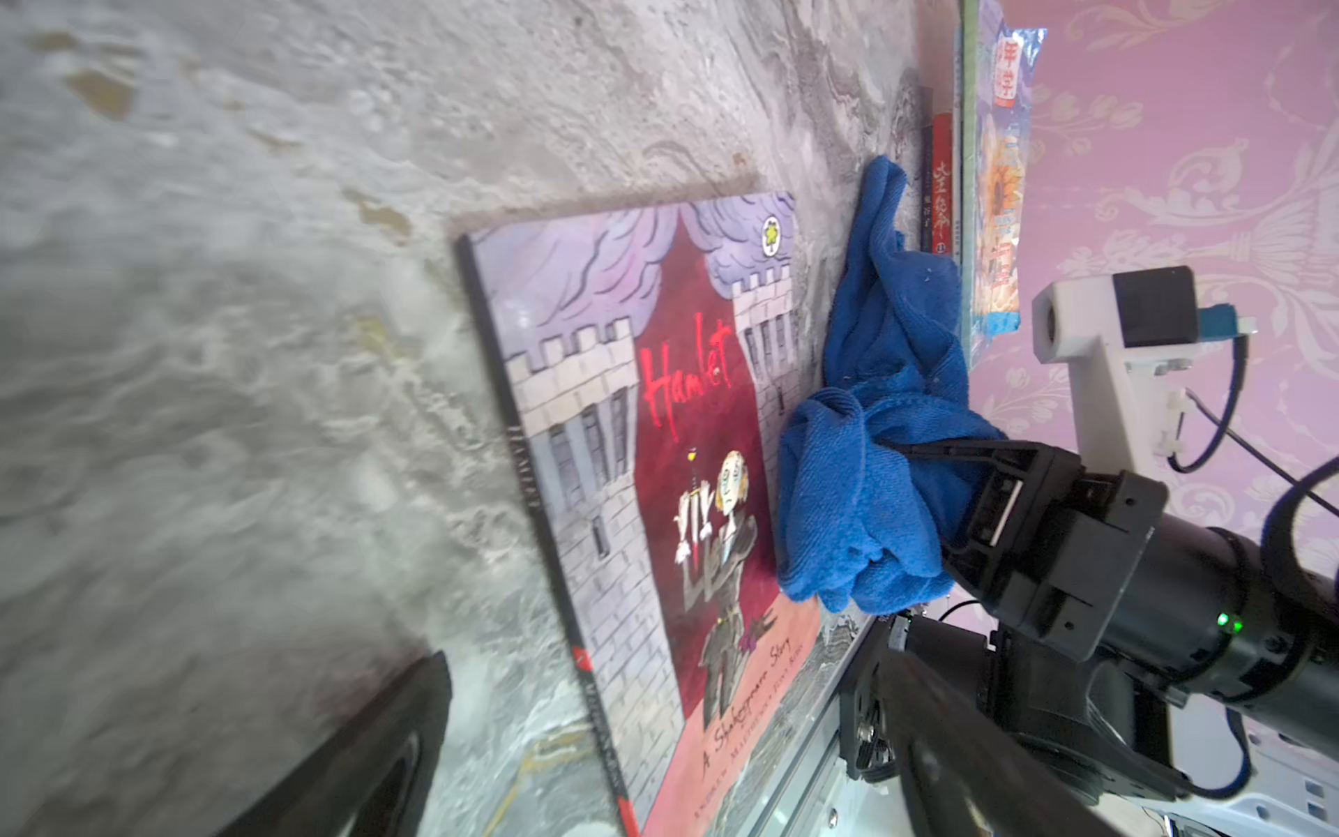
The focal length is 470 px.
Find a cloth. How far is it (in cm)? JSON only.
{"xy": [867, 507], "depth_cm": 19.4}
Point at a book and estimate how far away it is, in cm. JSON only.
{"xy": [634, 312], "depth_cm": 13.6}
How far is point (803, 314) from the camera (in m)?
0.228
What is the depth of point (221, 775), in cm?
7.2
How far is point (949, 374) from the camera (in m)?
0.228
